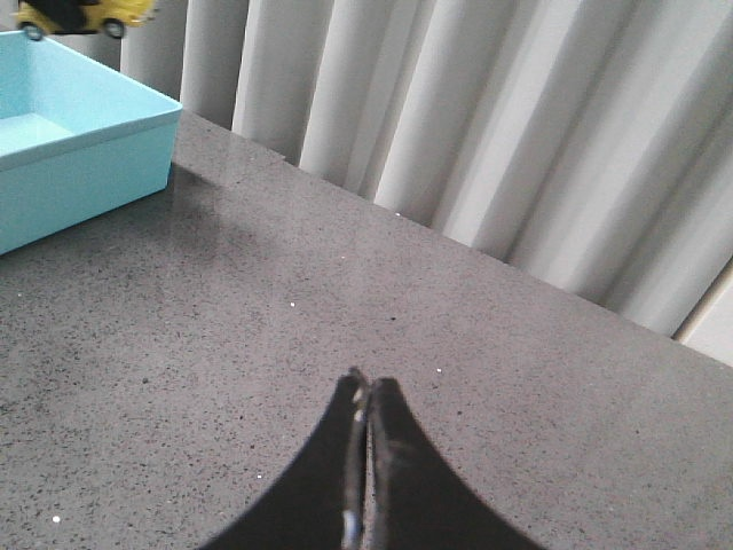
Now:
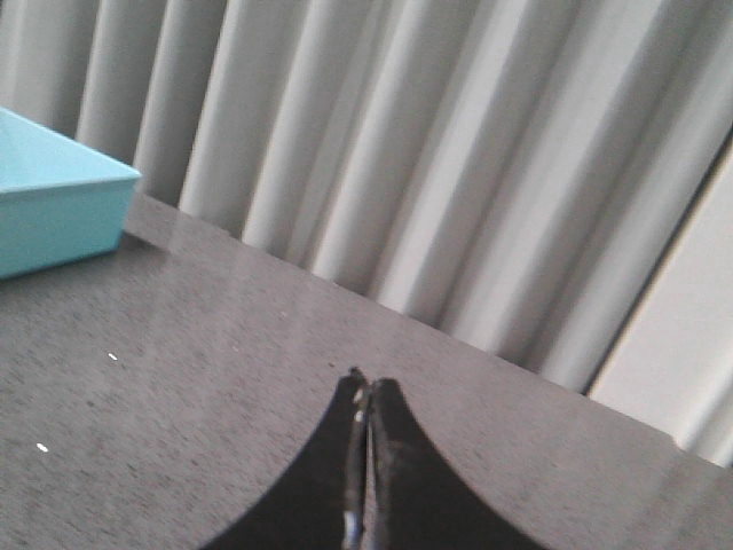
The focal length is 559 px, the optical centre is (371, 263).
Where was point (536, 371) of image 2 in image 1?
[620, 312]
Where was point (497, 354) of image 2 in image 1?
[577, 293]
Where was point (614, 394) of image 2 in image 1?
[710, 340]
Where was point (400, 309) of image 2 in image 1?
[468, 243]
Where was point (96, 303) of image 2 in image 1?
[149, 256]
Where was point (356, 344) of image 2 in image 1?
[420, 290]
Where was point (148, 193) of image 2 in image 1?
[198, 112]
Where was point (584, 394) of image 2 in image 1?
[674, 338]
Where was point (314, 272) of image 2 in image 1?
[375, 201]
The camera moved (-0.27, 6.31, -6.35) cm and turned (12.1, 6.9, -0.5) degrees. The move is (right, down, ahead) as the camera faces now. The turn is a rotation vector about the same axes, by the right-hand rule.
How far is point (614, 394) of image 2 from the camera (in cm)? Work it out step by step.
Same point in image 1: (710, 340)
Lens distortion: small
With the camera's turn undone = (710, 340) rotated by (-12.1, -6.9, 0.5) degrees = (637, 459)
Disparity in y = 459 − 394 = 65 px
Pixels from centre = 459 − 263 = 196 px
Depth = (focal length × move down − pixels from centre × move ahead) ÷ disparity = (559 × 6.31 − 196 × (-6.35)) ÷ 65 = (3527.29 − (-1244.6)) ÷ 65 = 4771.89 ÷ 65 = 73.4 cm
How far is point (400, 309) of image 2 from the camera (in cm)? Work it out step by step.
Same point in image 1: (468, 243)
Lens distortion: small
With the camera's turn undone = (468, 243) rotated by (-12.1, -6.9, 0.5) degrees = (400, 362)
Disparity in y = 362 − 309 = 53 px
Pixels from centre = 362 − 263 = 99 px
Depth = (focal length × move down − pixels from centre × move ahead) ÷ disparity = (559 × 6.31 − 99 × (-6.35)) ÷ 53 = (3527.29 − (-628.65)) ÷ 53 = 4155.94 ÷ 53 = 78.4 cm
